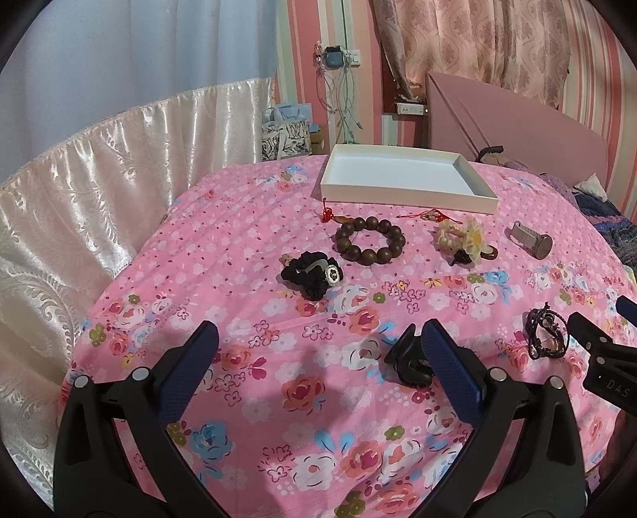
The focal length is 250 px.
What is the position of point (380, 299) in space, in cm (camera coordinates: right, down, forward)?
(6.7, 4.9, 25.7)

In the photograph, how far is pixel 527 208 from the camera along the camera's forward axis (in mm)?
369

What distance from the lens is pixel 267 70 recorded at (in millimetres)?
978

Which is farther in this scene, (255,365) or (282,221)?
(282,221)

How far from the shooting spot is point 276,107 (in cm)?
107.6

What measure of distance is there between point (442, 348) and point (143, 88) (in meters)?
0.53

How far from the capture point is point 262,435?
157 millimetres

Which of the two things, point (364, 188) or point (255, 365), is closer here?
point (255, 365)

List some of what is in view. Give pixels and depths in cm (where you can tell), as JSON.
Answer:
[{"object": "black scrunchie", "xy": [313, 273], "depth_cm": 26.1}, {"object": "watch", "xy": [532, 238]}, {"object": "cream flower hair clip", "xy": [464, 236], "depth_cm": 27.9}, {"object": "satin drape", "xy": [80, 199]}, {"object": "black cord bracelet", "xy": [546, 334]}, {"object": "brown bead bracelet", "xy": [370, 238]}]

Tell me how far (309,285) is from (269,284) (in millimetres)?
53

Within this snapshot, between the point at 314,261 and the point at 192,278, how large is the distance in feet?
0.52

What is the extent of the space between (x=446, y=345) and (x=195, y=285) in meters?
0.28

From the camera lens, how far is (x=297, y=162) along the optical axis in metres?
0.54

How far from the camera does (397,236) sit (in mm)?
316

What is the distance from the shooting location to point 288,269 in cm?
27.5

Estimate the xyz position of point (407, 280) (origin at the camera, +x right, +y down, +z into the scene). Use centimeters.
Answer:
(10.4, 3.0, 27.2)

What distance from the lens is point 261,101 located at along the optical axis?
66.1 centimetres

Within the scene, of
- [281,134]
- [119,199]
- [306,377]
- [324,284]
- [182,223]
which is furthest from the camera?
[281,134]
